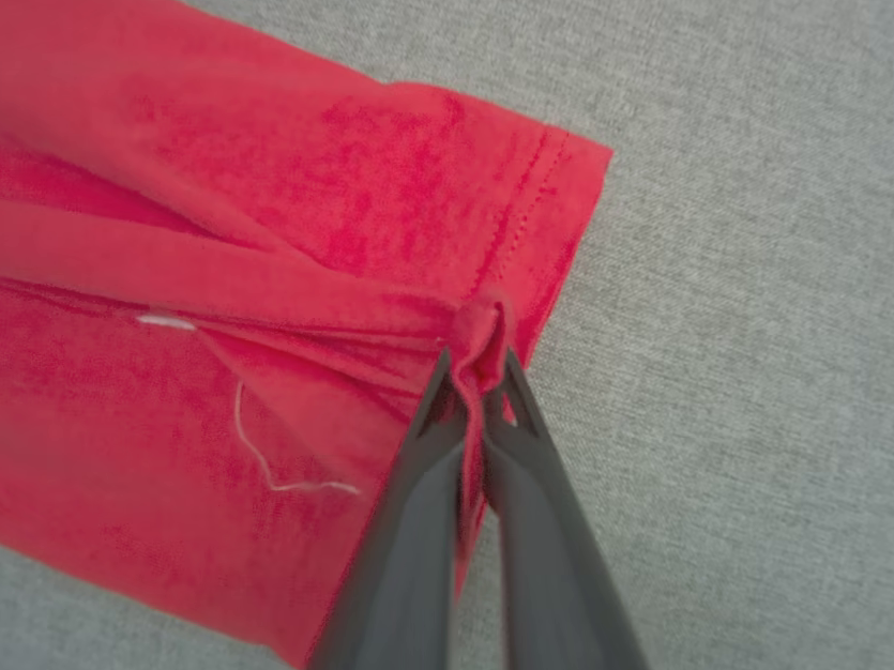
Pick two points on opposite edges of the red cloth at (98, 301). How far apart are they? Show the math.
True size ~ 13.6 cm
Endpoints: (9, 545), (204, 15)
Size in pixels = sqrt((204 - 9)**2 + (545 - 15)**2) = 565 px
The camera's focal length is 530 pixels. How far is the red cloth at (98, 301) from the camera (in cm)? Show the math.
Depth = focal length * true size / size in pixels = 530 * 13.6 / 565 = 12.8 cm
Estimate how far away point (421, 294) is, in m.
0.119
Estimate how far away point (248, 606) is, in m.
0.120
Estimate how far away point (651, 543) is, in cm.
12.4
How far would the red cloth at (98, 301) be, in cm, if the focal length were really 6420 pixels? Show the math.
Depth = focal length * true size / size in pixels = 6420 * 13.6 / 565 = 154.5 cm
